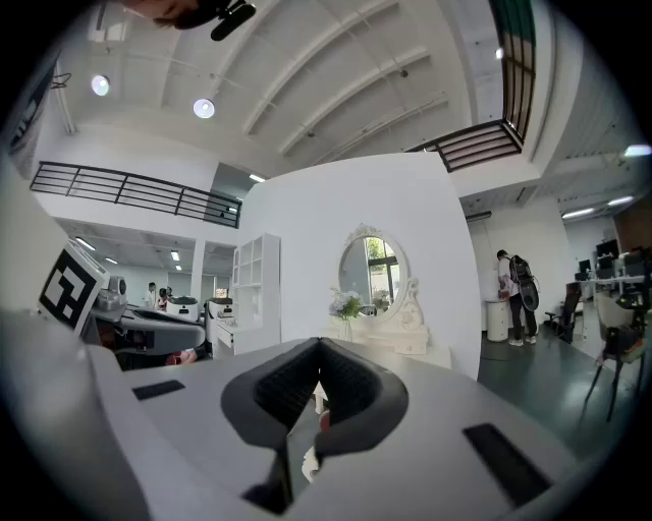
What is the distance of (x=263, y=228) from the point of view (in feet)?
7.813

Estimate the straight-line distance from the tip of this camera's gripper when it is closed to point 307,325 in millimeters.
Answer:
1421

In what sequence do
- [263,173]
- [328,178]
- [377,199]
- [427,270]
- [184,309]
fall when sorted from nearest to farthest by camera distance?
[427,270] → [377,199] → [328,178] → [184,309] → [263,173]

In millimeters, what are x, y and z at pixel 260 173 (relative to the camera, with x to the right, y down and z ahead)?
(-1961, -2709, 4175)

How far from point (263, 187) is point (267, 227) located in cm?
108.4

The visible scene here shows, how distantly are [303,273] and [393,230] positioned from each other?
94.8 centimetres

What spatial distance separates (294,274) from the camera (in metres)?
1.630

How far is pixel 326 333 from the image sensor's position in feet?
3.484

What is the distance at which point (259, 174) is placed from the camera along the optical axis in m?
4.187

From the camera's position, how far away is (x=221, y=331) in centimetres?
148.9

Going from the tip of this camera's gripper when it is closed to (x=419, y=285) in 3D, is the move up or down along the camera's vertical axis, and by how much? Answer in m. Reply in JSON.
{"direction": "down", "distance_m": 0.094}

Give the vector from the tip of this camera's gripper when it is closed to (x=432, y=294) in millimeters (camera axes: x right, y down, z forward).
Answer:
(638, 142, 671)

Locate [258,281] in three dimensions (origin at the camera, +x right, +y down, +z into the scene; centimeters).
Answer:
(-81.1, 25.0, 180.7)

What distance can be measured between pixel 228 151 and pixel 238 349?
5.020 meters

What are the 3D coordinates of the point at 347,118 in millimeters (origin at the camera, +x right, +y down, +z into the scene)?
(703, -4192, 3527)

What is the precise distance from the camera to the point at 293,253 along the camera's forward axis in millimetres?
1699

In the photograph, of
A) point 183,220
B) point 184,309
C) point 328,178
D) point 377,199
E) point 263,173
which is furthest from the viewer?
point 263,173

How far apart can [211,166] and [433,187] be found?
16.625 ft

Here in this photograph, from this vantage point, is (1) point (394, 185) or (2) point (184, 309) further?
(2) point (184, 309)

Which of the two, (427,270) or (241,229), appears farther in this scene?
(241,229)

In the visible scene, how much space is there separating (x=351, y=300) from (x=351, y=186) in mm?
1019

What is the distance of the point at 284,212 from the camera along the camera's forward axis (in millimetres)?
1990

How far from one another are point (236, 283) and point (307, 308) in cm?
131.1

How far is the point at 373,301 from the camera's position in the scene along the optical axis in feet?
3.339

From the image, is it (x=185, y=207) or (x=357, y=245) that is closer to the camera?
(x=357, y=245)

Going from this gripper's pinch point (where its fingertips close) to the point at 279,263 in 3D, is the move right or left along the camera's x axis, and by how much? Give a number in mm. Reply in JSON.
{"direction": "left", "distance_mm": 546}

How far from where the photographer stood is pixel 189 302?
6.751ft
